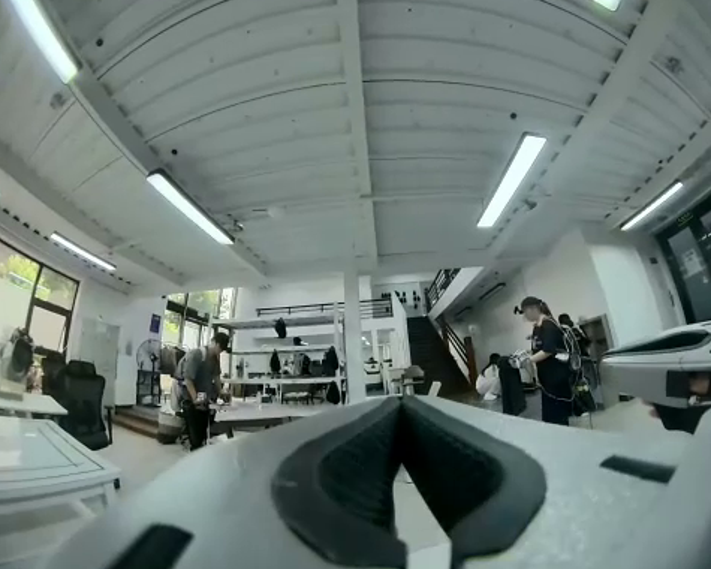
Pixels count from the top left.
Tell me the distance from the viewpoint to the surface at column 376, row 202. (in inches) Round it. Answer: I'd estimate 99 in.
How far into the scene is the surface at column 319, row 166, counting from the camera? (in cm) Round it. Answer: About 202 cm from the camera.
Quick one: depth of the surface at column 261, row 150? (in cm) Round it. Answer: It's roughly 181 cm from the lens.
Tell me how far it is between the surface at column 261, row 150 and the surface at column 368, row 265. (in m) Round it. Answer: My estimate is 2.28 m.
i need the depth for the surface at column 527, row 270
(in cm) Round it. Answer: About 383 cm from the camera.
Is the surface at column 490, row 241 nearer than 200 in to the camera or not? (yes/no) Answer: yes
